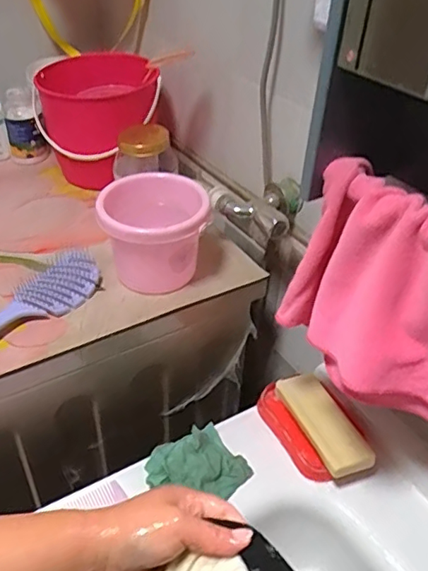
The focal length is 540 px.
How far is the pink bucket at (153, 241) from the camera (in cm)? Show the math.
Endpoints: (153, 172), (153, 295)
Physical size ≈ 14.9 cm
Apparent size = 295 − 172 = 123 px
Depth = focal length × physical size ÷ apparent size = 540 × 14.9 ÷ 123 = 65.4 cm
